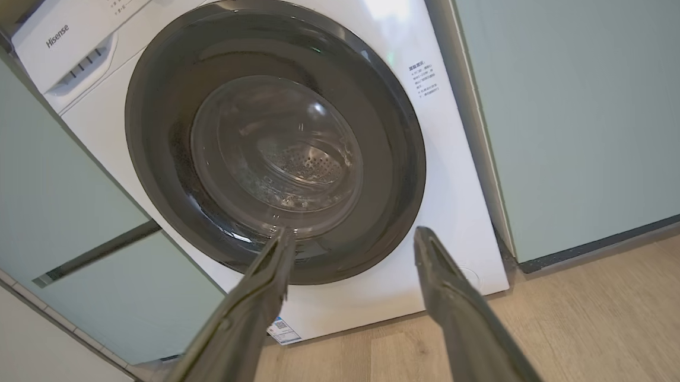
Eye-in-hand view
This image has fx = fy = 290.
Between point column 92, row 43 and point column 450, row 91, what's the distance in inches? 21.4
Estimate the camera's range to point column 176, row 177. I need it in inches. 20.4
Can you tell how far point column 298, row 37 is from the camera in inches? 15.2
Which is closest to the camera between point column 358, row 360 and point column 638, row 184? point column 638, row 184
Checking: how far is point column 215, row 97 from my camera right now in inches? 18.0
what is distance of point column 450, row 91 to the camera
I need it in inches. 16.7
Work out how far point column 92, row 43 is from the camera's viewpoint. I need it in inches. 16.9
